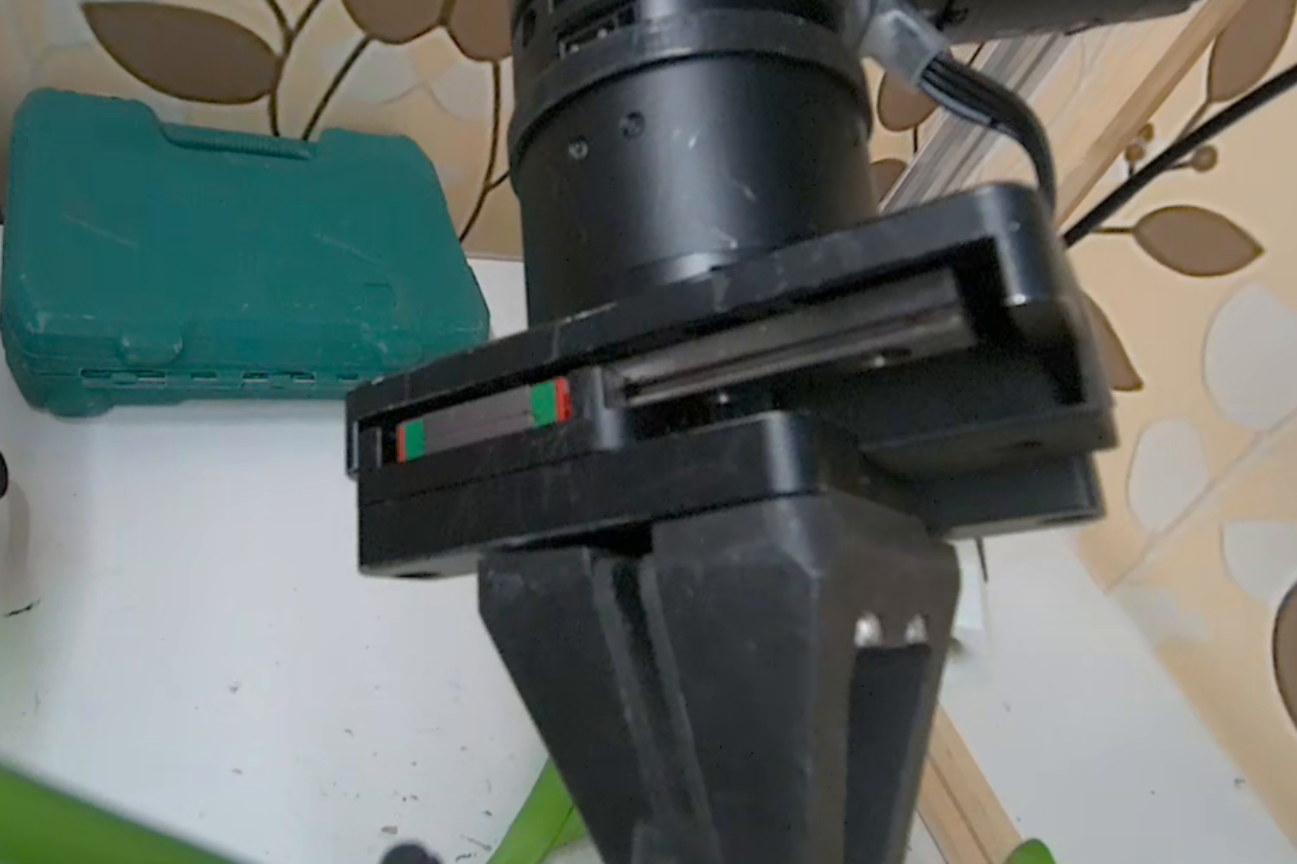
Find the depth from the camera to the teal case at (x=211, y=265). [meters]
0.499 m
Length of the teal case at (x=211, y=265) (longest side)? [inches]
9.7 in
